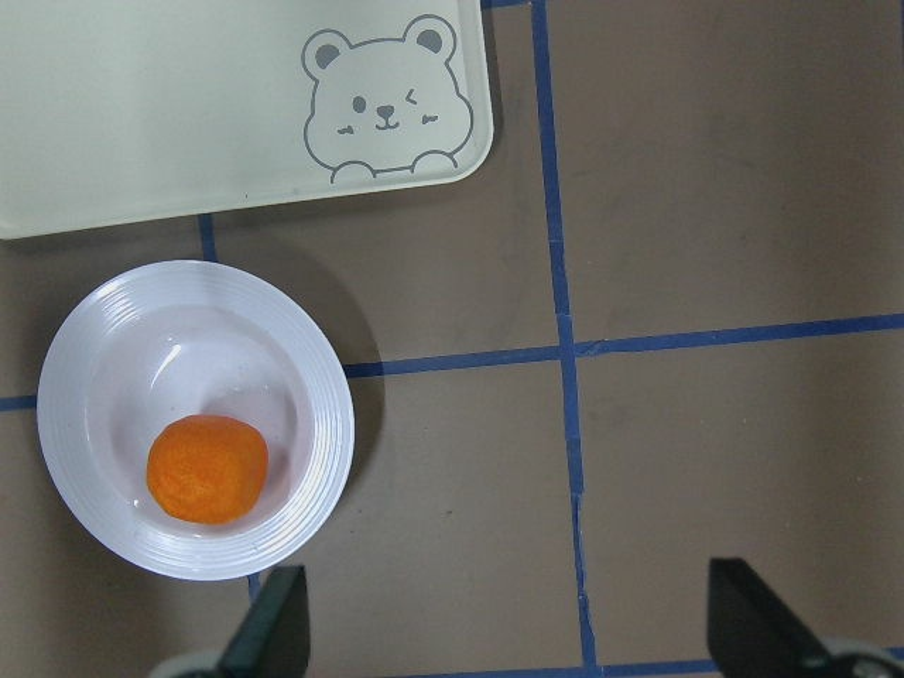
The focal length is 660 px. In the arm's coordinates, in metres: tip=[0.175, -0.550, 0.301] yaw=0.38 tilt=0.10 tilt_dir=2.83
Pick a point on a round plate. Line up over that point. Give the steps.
Round plate: pixel (174, 339)
Spot straight below the gripper: (506, 399)
Offset right in the picture ≈ -0.232 m
Offset up in the picture ≈ 0.046 m
Picture right, in the arm's axes = (cos(yaw), sin(yaw)) = (cos(0.38), sin(0.38)) = (0.929, 0.371)
Picture up, in the arm's axes = (-sin(yaw), cos(yaw)) = (-0.371, 0.929)
Move = offset right * picture right + offset up * picture up = -0.232 * (0.929, 0.371) + 0.046 * (-0.371, 0.929) = (-0.233, -0.043) m
Target = tip + move = (0.175, -0.550) + (-0.233, -0.043) = (-0.058, -0.593) m
Distance to move = sqrt((-0.233)^2 + (-0.043)^2) = 0.237 m
Lined up before the move (within 0.02 m)? 0.237 >= 0.02, so no
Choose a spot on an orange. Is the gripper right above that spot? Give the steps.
Orange: pixel (208, 458)
Spot straight below the gripper: (506, 399)
Offset right in the picture ≈ -0.188 m
Offset up in the picture ≈ -0.027 m
Picture right, in the arm's axes = (cos(yaw), sin(yaw)) = (cos(0.38), sin(0.38)) = (0.929, 0.371)
Picture up, in the arm's axes = (-sin(yaw), cos(yaw)) = (-0.371, 0.929)
Move = offset right * picture right + offset up * picture up = -0.188 * (0.929, 0.371) + (-0.027) * (-0.371, 0.929) = (-0.165, -0.095) m
Target = tip + move = (0.175, -0.550) + (-0.165, -0.095) = (0.010, -0.645) m
Distance to move = sqrt((-0.165)^2 + (-0.095)^2) = 0.190 m
Lined up (within 0.02 m)? 0.190 >= 0.02, so no
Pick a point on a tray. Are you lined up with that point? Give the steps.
Tray: pixel (158, 109)
Spot straight below the gripper: (506, 399)
Offset right in the picture ≈ -0.236 m
Offset up in the picture ≈ 0.206 m
Picture right, in the arm's axes = (cos(yaw), sin(yaw)) = (cos(0.38), sin(0.38)) = (0.929, 0.371)
Picture up, in the arm's axes = (-sin(yaw), cos(yaw)) = (-0.371, 0.929)
Move = offset right * picture right + offset up * picture up = -0.236 * (0.929, 0.371) + 0.206 * (-0.371, 0.929) = (-0.296, 0.104) m
Target = tip + move = (0.175, -0.550) + (-0.296, 0.104) = (-0.121, -0.446) m
Distance to move = sqrt((-0.296)^2 + 0.104^2) = 0.314 m
Lined up (within 0.02 m)? 0.314 >= 0.02, so no
